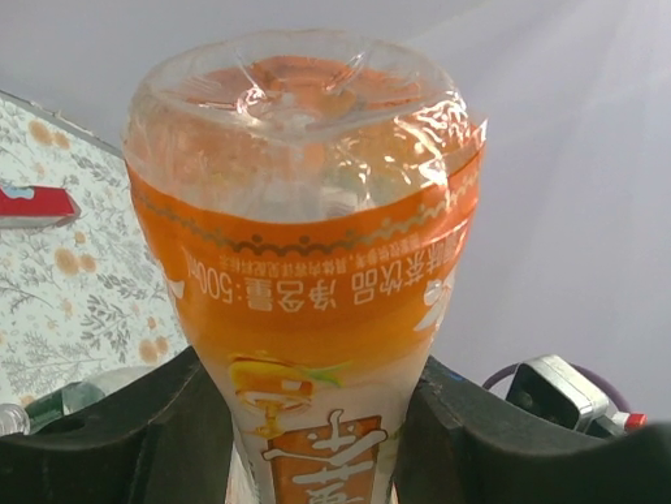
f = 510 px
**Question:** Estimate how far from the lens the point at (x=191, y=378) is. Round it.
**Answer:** 10cm

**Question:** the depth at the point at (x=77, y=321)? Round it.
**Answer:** 65cm

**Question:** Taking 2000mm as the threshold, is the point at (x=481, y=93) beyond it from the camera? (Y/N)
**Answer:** N

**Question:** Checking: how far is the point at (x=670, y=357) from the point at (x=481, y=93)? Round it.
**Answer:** 49cm

